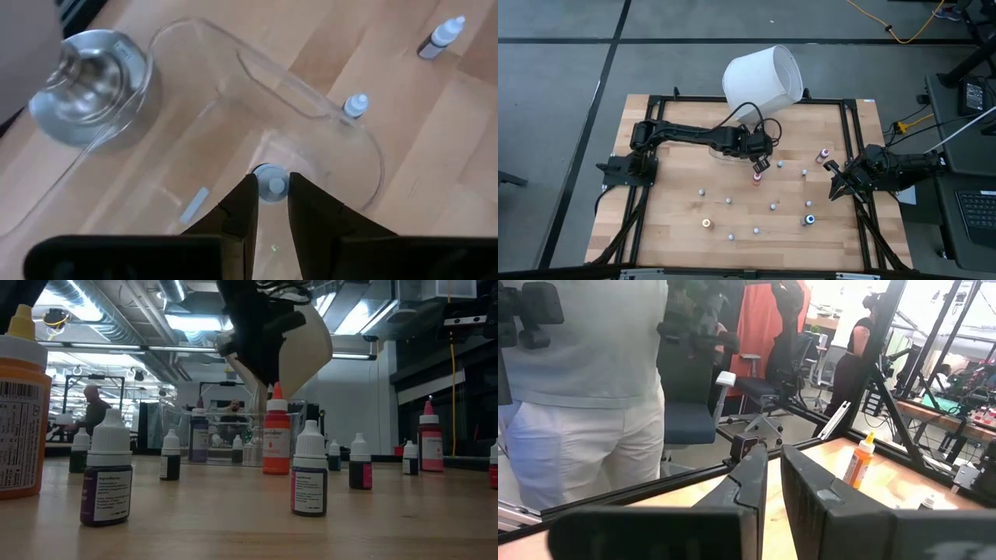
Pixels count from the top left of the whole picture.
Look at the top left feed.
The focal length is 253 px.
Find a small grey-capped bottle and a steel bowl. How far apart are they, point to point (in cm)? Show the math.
Small grey-capped bottle: at (271, 184), depth ≈ 10.2 cm
Steel bowl: at (88, 81), depth ≈ 23.4 cm
Gap across the image ≈ 17.6 cm
Depth gap = 23.4 - 10.2 = 13.2 cm
Straight-line distance = sqrt(gap across the image^2 + depth gap^2) = sqrt(17.6^2 + 13.2^2) = 22.0 cm
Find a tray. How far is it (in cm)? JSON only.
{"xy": [312, 101], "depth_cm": 26.4}
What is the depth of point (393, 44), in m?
0.269
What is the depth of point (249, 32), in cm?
29.0
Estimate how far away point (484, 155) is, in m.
0.235
